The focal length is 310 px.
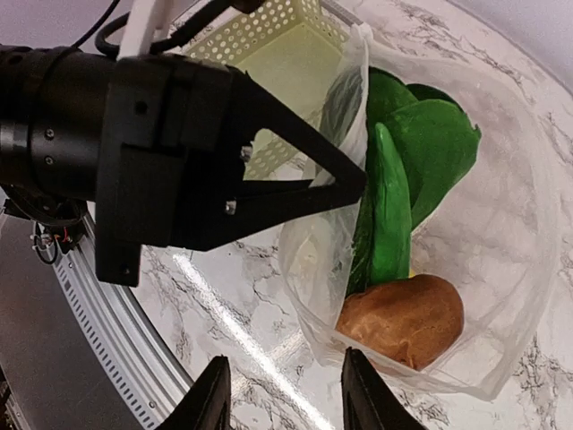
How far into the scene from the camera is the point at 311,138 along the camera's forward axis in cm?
11.1

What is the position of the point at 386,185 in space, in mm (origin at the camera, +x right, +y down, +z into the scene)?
(57, -14, 159)

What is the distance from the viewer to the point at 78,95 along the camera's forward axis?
0.250ft

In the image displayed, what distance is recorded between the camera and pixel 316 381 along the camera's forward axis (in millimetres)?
328

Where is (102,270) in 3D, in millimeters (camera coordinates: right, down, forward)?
(-50, 17, 77)

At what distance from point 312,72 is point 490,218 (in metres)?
0.314

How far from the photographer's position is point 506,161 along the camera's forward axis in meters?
0.325

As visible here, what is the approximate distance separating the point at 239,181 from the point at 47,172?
0.067 m

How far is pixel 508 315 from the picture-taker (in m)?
0.287

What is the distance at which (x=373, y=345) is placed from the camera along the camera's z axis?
6.40 inches

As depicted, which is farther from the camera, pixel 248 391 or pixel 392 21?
pixel 392 21

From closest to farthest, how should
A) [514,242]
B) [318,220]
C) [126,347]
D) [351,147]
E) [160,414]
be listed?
[351,147], [318,220], [514,242], [160,414], [126,347]

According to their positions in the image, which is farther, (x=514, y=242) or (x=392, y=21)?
(x=392, y=21)

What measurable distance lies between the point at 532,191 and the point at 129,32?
1.450ft

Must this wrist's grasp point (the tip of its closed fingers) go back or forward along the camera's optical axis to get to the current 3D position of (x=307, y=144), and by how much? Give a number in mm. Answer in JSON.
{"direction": "forward", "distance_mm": 18}

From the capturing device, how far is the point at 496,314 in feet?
0.958

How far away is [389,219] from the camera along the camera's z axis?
0.164 metres

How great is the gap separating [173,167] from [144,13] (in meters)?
0.047

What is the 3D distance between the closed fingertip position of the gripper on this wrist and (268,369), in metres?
0.288

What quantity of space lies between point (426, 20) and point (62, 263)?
756mm

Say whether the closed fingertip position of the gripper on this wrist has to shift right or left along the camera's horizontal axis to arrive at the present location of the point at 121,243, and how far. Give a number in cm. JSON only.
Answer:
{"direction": "left", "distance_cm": 4.3}

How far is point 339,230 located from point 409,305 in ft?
0.200

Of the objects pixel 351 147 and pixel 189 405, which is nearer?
pixel 189 405

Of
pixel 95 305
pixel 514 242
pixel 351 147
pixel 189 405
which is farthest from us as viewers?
pixel 95 305

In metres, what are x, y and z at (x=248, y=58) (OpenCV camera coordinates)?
(-0.049, -0.245, 0.449)

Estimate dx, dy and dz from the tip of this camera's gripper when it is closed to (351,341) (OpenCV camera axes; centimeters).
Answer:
(4.3, 2.7, 8.1)

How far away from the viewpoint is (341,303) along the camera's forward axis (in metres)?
0.177
